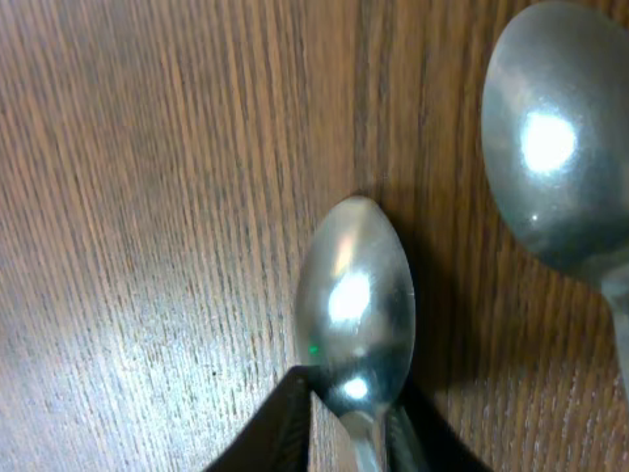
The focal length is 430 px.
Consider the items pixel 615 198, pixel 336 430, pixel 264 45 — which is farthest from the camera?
pixel 336 430

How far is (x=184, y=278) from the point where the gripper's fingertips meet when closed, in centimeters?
4.5

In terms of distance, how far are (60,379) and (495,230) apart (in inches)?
4.70

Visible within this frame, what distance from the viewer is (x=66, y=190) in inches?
3.97

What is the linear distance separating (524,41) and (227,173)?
0.060 m

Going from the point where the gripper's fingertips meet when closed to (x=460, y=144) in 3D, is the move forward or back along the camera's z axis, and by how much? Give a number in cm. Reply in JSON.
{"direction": "back", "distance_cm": 1.8}

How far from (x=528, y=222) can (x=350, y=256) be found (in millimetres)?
31

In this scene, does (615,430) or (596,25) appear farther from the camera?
(615,430)

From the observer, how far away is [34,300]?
114 millimetres

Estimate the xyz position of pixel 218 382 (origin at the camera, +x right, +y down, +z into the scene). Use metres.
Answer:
(-0.024, 0.037, 0.109)

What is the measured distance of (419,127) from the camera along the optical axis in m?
0.077

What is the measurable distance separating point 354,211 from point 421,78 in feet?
0.088

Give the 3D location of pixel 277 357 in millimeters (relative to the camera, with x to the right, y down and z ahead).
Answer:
(-9, 29, 102)

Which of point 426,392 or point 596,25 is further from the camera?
point 426,392

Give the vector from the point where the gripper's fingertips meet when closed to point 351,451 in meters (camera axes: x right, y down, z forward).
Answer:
(0.002, 0.020, 0.011)

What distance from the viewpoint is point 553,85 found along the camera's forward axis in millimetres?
61

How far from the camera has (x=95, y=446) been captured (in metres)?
0.128

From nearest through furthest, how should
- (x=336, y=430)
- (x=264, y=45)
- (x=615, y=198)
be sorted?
(x=615, y=198), (x=264, y=45), (x=336, y=430)

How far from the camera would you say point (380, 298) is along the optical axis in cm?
7.6

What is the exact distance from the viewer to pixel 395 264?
0.251 feet

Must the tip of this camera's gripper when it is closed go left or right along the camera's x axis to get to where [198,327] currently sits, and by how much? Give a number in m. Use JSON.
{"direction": "left", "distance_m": 0.035}

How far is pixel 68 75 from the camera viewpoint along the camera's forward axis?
9.1cm

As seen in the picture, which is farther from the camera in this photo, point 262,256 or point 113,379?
point 113,379

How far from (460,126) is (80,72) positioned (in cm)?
7.7

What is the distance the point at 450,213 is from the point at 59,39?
8.5 cm

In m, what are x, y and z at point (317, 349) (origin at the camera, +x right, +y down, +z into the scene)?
(0.001, 0.022, 0.083)

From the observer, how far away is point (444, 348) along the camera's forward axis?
9.0cm
